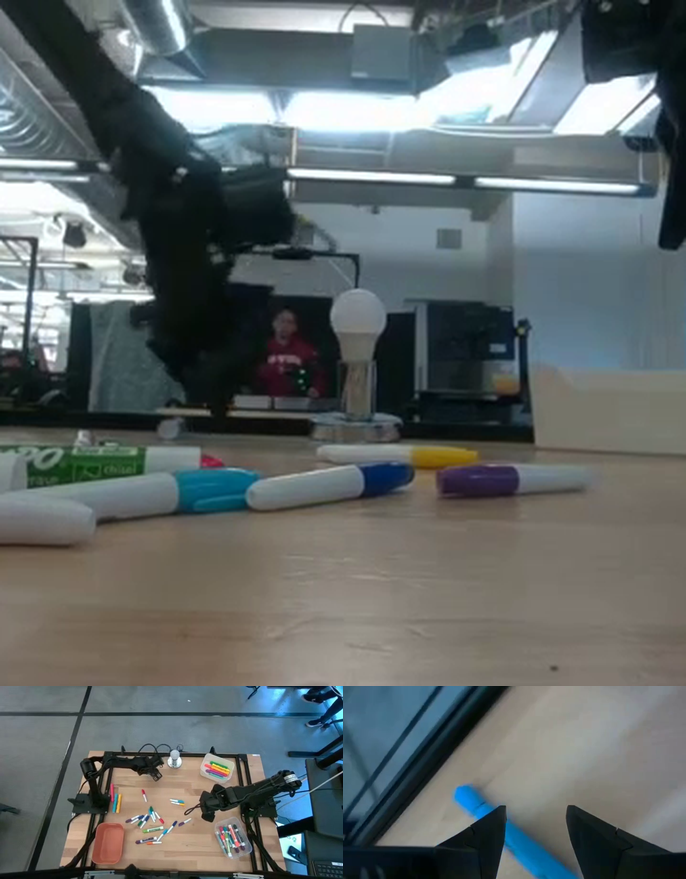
(1) Nearer to camera: the spot at (641, 721), or the spot at (468, 797)?
A. the spot at (468, 797)
B. the spot at (641, 721)
Solution: B
(2) please estimate depth for the blue marker at (522, 846)
A. 7.6 centimeters
B. 12.6 centimeters
Solution: B
(3) Between the spot at (473, 854) and the spot at (534, 849), which is nearer the lens?
A. the spot at (534, 849)
B. the spot at (473, 854)
Solution: B
(4) Need to know the nearer one: the spot at (435, 804) or the spot at (578, 772).
A. the spot at (435, 804)
B. the spot at (578, 772)
Solution: B
(5) i need the depth for the spot at (653, 811)
A. 5.7 centimeters
B. 10.8 centimeters
Solution: B
(6) What's the spatial distance between the blue marker at (522, 846) and the spot at (435, 804)?
A. 27.6 centimeters
B. 9.5 centimeters
C. 16.2 centimeters
Solution: B
